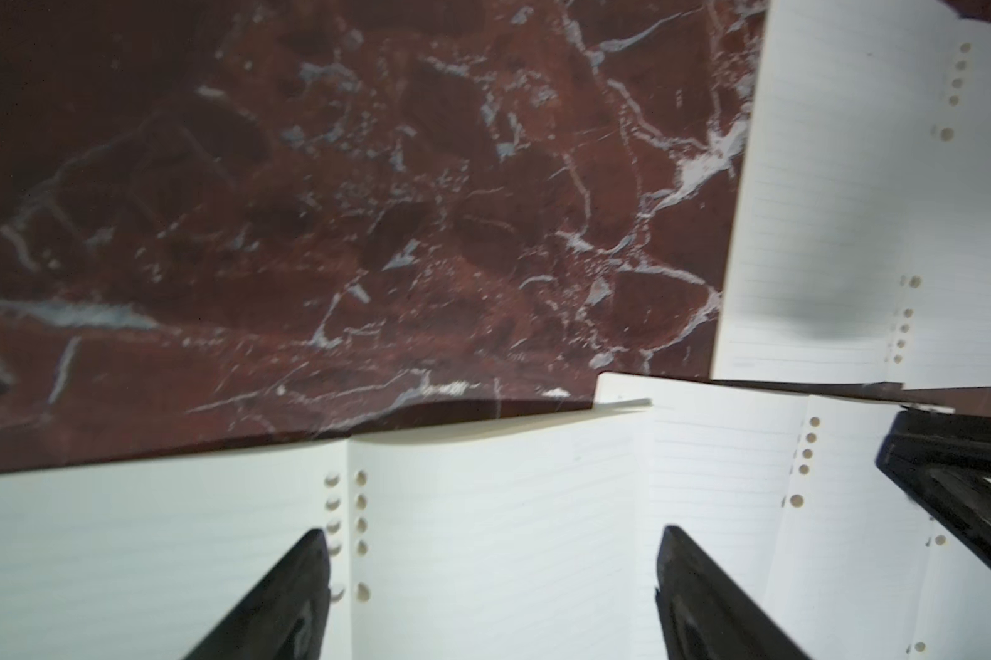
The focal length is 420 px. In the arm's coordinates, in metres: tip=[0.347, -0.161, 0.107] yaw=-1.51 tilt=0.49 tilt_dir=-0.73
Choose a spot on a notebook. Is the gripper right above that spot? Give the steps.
Notebook: pixel (914, 251)
Where the gripper would land: (417, 404)
Gap right in the image: about 0.316 m
Gap up in the image: about 0.059 m
Image right, in the arm's axes = (cos(yaw), sin(yaw)) = (cos(-1.51), sin(-1.51)) = (0.061, -0.998)
Image up, in the arm's axes = (-sin(yaw), cos(yaw)) = (0.998, 0.061)
Move = gap right * image right + gap up * image up = 0.316 * (0.061, -0.998) + 0.059 * (0.998, 0.061) = (0.078, -0.312) m
Target = tip + move = (0.347, -0.161) + (0.078, -0.312) = (0.425, -0.473) m
Distance to move = sqrt(0.078^2 + (-0.312)^2) = 0.322 m
Lined up (within 0.02 m)? 0.322 >= 0.02, so no
